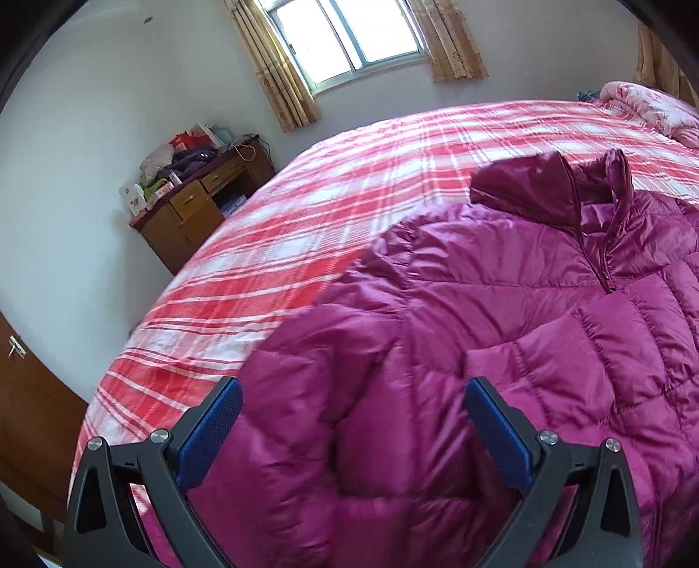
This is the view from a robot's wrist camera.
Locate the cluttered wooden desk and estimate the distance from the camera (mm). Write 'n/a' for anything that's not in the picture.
(196, 209), 1469 millimeters

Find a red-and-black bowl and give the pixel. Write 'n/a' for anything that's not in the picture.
n/a

